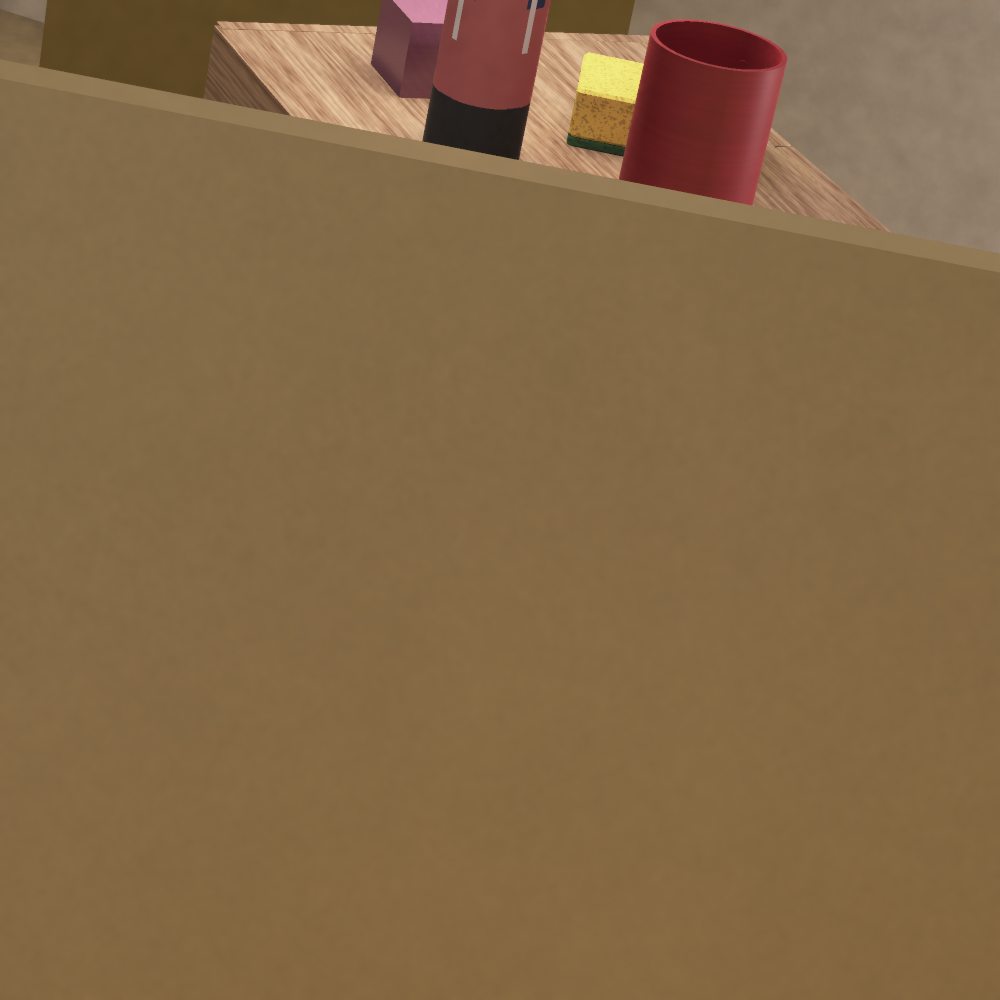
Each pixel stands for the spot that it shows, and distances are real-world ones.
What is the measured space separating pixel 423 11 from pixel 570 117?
11.5cm

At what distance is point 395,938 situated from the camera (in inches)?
52.67

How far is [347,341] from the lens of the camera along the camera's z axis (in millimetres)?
1209

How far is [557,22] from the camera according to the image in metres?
3.510

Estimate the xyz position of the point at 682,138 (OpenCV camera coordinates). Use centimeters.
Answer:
(10.5, -20.9, 176.7)

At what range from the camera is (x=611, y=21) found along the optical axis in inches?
138.00

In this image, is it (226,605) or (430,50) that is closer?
(226,605)

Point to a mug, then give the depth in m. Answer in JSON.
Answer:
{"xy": [704, 110], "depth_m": 1.757}

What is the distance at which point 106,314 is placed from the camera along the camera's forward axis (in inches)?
47.61

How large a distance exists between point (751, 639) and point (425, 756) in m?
0.149

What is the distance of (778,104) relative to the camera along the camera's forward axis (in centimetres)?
461.9

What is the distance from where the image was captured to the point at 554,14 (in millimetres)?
3505

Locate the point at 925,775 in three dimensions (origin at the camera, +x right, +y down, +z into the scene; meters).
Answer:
(0.179, 0.116, 1.284)

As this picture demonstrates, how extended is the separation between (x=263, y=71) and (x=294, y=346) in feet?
2.427

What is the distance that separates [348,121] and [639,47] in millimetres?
302

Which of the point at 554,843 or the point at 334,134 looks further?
the point at 554,843

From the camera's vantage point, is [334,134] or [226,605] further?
[226,605]

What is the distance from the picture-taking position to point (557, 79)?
6.576ft
